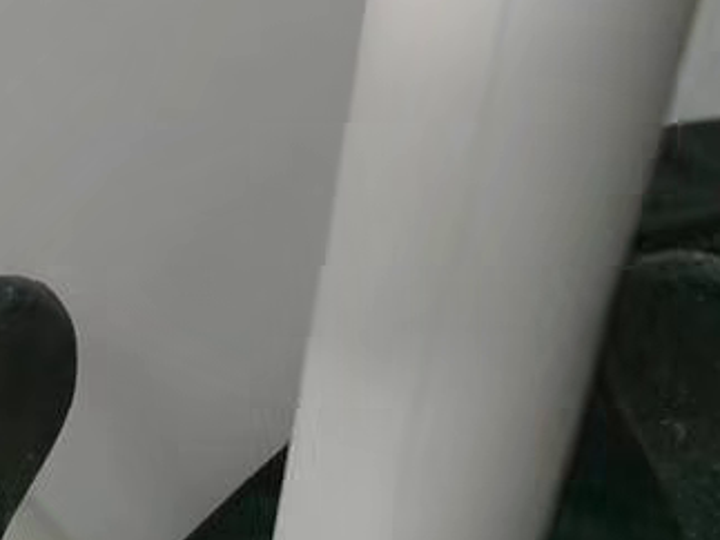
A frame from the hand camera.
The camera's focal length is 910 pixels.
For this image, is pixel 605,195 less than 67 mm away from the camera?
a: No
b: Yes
a: No
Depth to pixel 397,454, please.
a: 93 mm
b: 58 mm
a: 93 mm
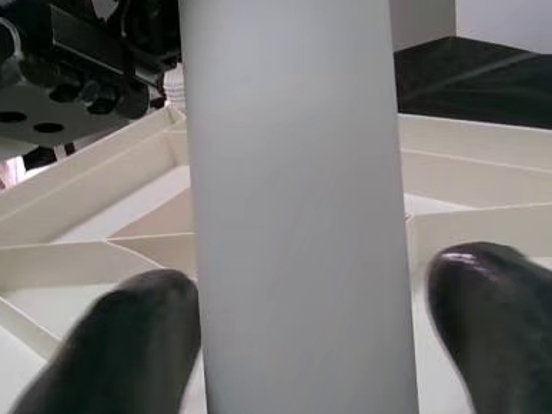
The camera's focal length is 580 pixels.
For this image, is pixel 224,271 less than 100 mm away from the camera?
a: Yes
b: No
a: Yes
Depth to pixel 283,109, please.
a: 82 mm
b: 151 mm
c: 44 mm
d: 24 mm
a: 82 mm
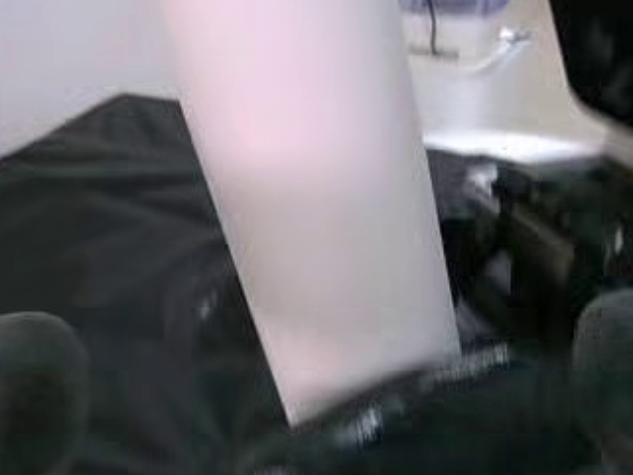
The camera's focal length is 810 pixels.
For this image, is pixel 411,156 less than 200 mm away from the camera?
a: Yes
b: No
a: Yes
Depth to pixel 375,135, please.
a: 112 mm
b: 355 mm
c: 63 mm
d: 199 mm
a: 112 mm
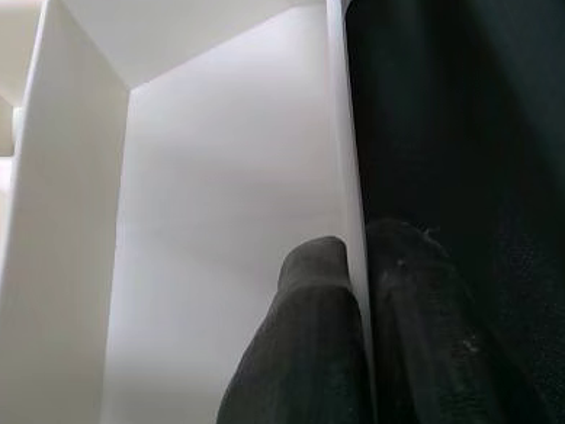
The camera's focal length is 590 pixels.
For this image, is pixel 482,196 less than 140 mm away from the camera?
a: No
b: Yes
b: Yes
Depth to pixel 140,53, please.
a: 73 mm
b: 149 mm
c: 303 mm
b: 149 mm
